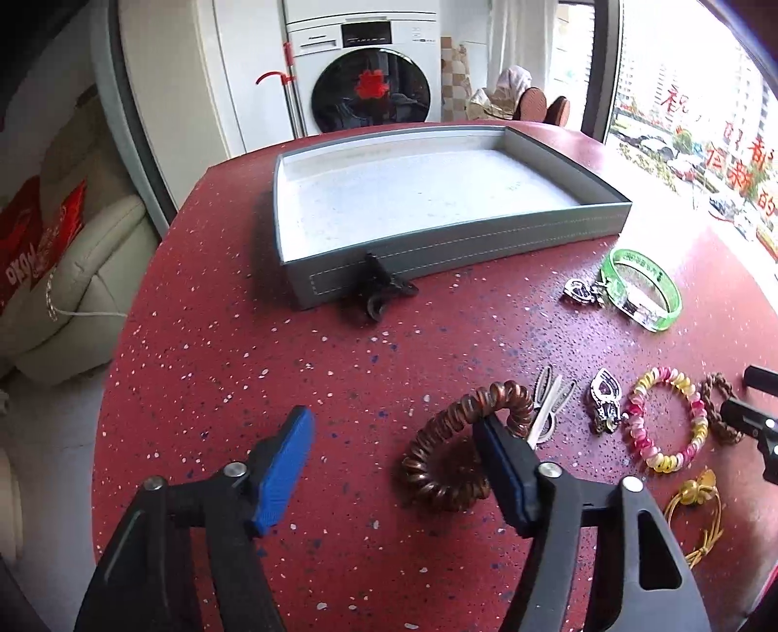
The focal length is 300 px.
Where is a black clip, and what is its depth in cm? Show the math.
Location: (382, 286)
Opposite edges: (365, 310), (392, 274)
Size in the image = √((392 − 365)² + (310 − 274)²) = 45 px
Physical size ≈ 2.4 cm
Depth = focal length × physical size / size in the image = 300 × 2.4 / 45 = 16.0 cm
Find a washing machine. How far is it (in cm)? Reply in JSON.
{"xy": [365, 78], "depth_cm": 86.6}
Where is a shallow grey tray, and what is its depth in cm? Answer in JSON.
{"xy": [431, 201], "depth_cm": 23.7}
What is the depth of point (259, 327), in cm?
17.1
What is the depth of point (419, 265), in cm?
17.7
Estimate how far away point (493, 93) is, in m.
0.83
